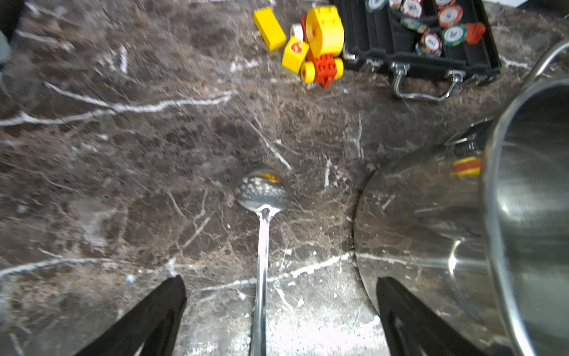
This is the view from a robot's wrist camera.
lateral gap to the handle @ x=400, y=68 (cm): right by 19
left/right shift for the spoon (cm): left by 2
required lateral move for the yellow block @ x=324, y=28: right
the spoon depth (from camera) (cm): 23
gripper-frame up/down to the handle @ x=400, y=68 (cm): up by 8
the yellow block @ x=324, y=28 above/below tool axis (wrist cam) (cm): up by 13
